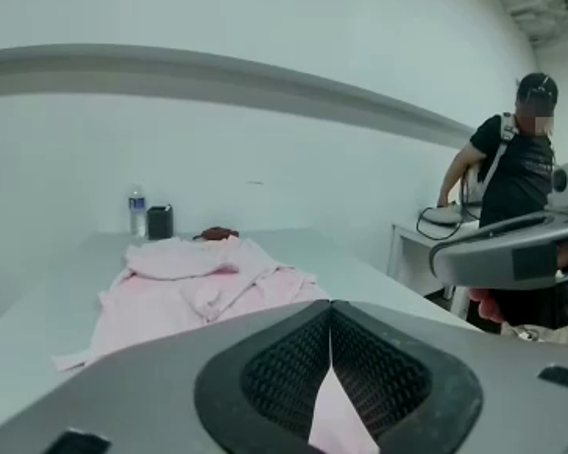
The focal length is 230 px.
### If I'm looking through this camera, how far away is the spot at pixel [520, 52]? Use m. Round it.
1.35

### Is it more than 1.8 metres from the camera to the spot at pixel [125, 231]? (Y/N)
N

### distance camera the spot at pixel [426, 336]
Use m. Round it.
0.07

